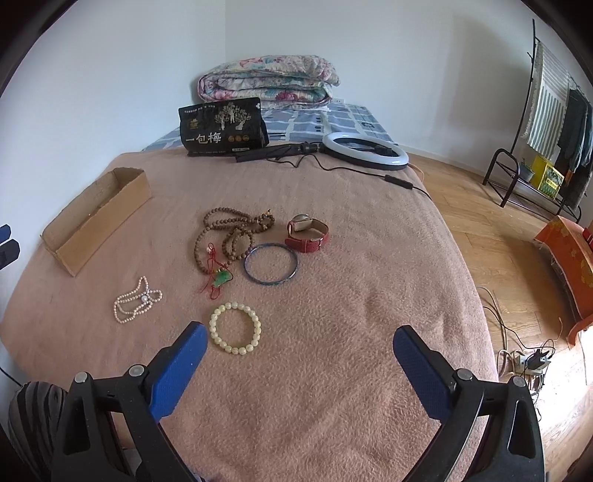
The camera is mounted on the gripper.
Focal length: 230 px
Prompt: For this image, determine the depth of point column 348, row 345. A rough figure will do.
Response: around 23 cm

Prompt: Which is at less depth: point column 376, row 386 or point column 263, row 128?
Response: point column 376, row 386

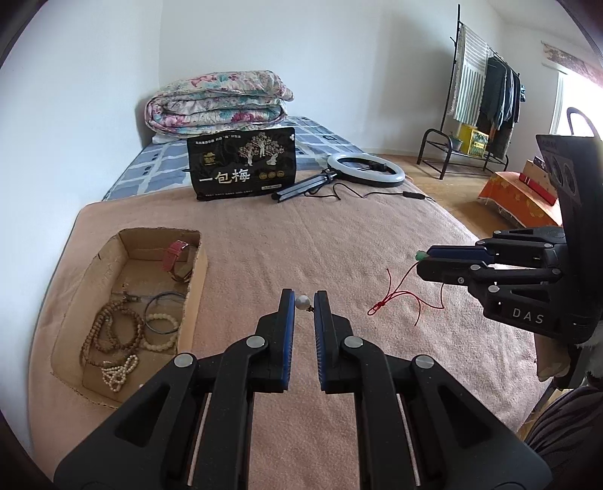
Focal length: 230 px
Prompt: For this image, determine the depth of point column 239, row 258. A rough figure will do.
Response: around 37 cm

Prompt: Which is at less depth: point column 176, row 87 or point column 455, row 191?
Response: point column 176, row 87

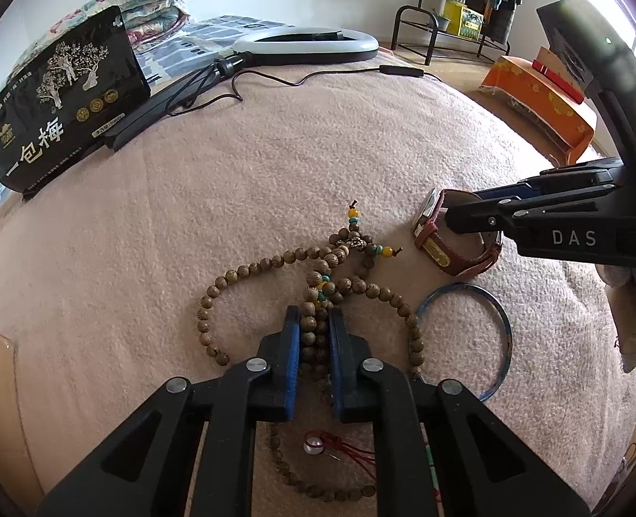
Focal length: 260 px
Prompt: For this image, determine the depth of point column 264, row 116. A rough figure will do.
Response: around 21 cm

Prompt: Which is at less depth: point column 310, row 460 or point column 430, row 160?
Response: point column 310, row 460

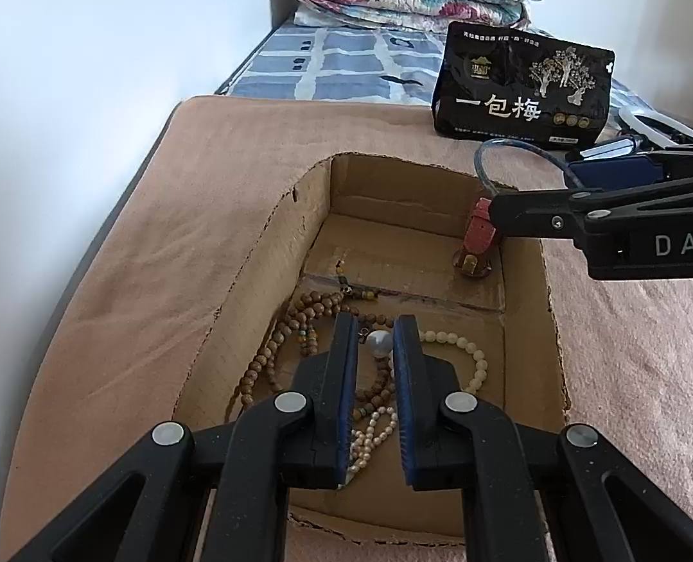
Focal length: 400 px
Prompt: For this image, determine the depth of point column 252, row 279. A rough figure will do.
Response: around 23 cm

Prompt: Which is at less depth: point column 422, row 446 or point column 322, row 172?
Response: point column 422, row 446

